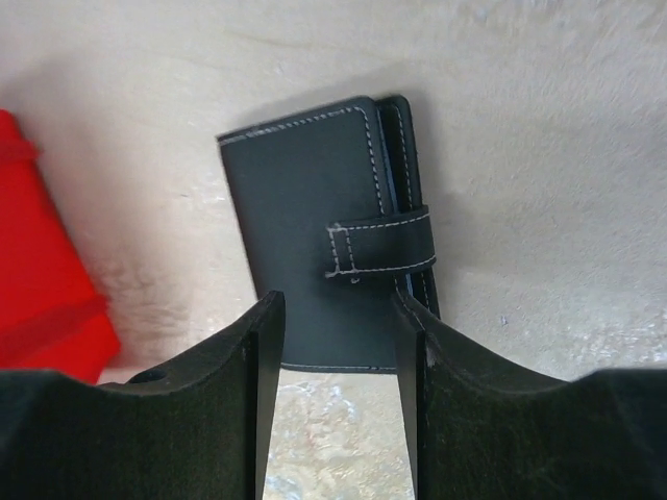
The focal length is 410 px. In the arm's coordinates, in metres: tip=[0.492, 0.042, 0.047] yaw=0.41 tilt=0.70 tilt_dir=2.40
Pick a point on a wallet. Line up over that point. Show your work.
Wallet: pixel (335, 219)
Where the gripper would land: (347, 288)
Offset right in the picture ≈ -0.005 m
Offset up in the picture ≈ 0.027 m
Picture right, in the arm's axes = (cos(yaw), sin(yaw)) = (cos(0.41), sin(0.41)) = (0.917, 0.399)
Picture up, in the arm's axes = (-sin(yaw), cos(yaw)) = (-0.399, 0.917)
Move = offset right × picture right + offset up × picture up = -0.005 × (0.917, 0.399) + 0.027 × (-0.399, 0.917) = (-0.015, 0.023) m
Target = tip + move = (0.492, 0.042) + (-0.015, 0.023) = (0.477, 0.065) m
Distance to move = √((-0.015)² + 0.023²) = 0.027 m
Lined up to begin with (within 0.02 m)? 0.027 ≥ 0.02, so no
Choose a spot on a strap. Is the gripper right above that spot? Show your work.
Strap: pixel (392, 245)
Where the gripper would land: (347, 288)
Offset right in the picture ≈ 0.018 m
Offset up in the picture ≈ 0.019 m
Picture right, in the arm's axes = (cos(yaw), sin(yaw)) = (cos(0.41), sin(0.41)) = (0.917, 0.399)
Picture up, in the arm's axes = (-sin(yaw), cos(yaw)) = (-0.399, 0.917)
Move = offset right × picture right + offset up × picture up = 0.018 × (0.917, 0.399) + 0.019 × (-0.399, 0.917) = (0.009, 0.025) m
Target = tip + move = (0.492, 0.042) + (0.009, 0.025) = (0.501, 0.067) m
Distance to move = √(0.009² + 0.025²) = 0.027 m
Lined up (within 0.02 m)? 0.027 ≥ 0.02, so no
